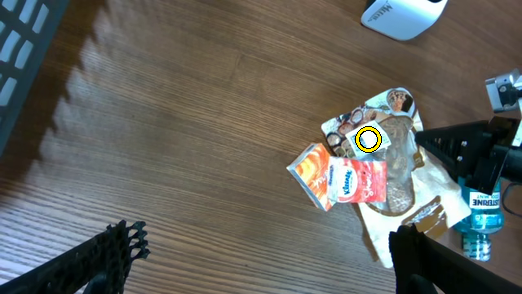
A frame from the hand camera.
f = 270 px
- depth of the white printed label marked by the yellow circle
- approx. 35.1 centimetres
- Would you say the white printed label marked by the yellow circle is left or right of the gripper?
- right
